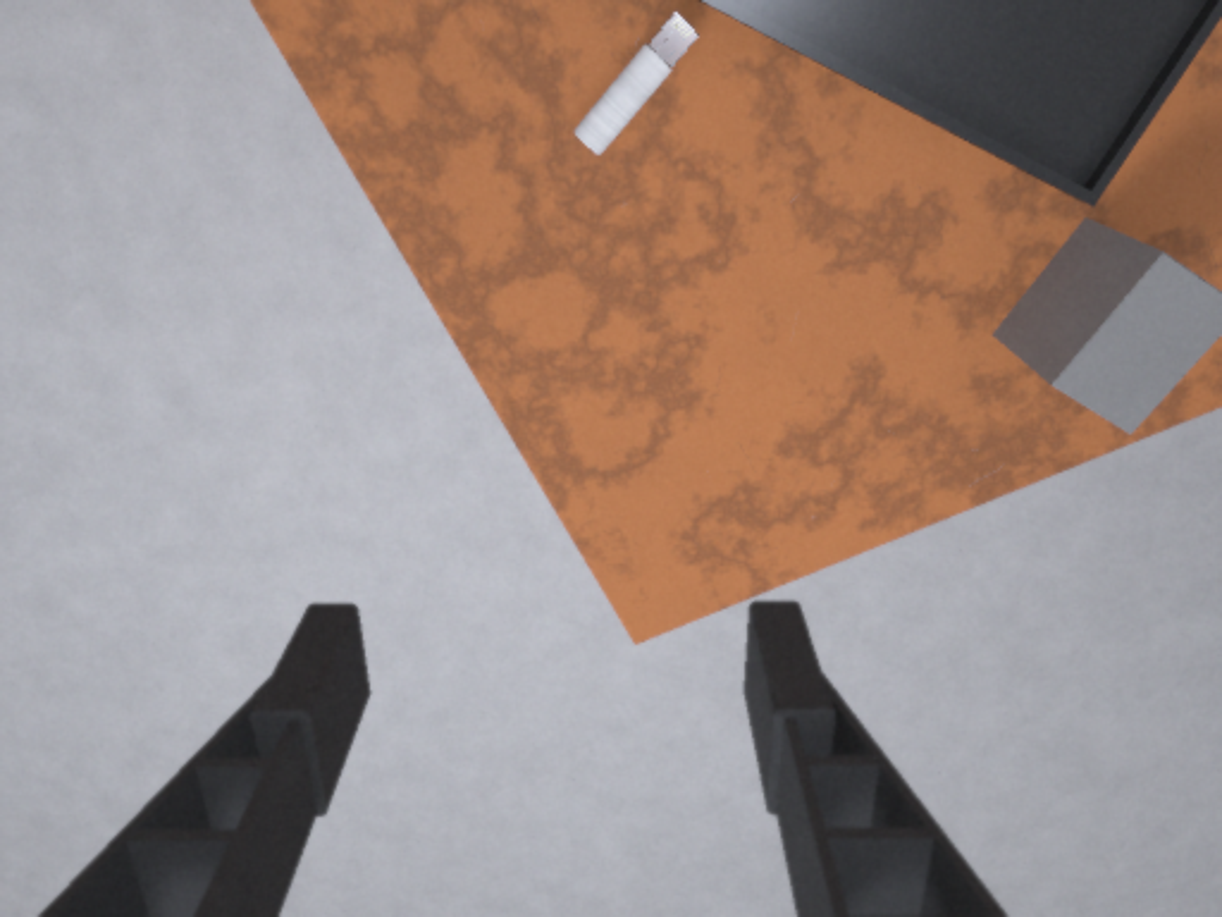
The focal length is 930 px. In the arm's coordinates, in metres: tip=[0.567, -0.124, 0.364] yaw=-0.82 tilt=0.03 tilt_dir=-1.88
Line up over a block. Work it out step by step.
Block: pixel (1113, 323)
Going straight down, the gripper lands at: (582, 251)
Offset right in the picture ≈ 0.194 m
Offset up in the picture ≈ -0.013 m
Picture right, in the arm's axes = (cos(yaw), sin(yaw)) = (cos(-0.82), sin(-0.82)) = (0.682, -0.731)
Picture up, in the arm's axes = (-sin(yaw), cos(yaw)) = (0.731, 0.682)
Move = offset right × picture right + offset up × picture up = 0.194 × (0.682, -0.731) + (-0.013) × (0.731, 0.682) = (0.123, -0.151) m
Target = tip + move = (0.567, -0.124) + (0.123, -0.151) = (0.690, -0.275) m
Length of the move = √(0.123² + (-0.151)²) = 0.195 m
Lined up to begin with (within 0.02 m)? 0.195 ≥ 0.02, so no
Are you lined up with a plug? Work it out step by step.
Plug: pixel (636, 84)
Going straight down, the gripper lands at: (582, 251)
Offset right in the picture ≈ 0.021 m
Offset up in the picture ≈ 0.065 m
Picture right, in the arm's axes = (cos(yaw), sin(yaw)) = (cos(-0.82), sin(-0.82)) = (0.682, -0.731)
Picture up, in the arm's axes = (-sin(yaw), cos(yaw)) = (0.731, 0.682)
Move = offset right × picture right + offset up × picture up = 0.021 × (0.682, -0.731) + 0.065 × (0.731, 0.682) = (0.062, 0.029) m
Target = tip + move = (0.567, -0.124) + (0.062, 0.029) = (0.629, -0.095) m
Length of the move = √(0.062² + 0.029²) = 0.068 m
Lined up (within 0.02 m)? 0.068 ≥ 0.02, so no
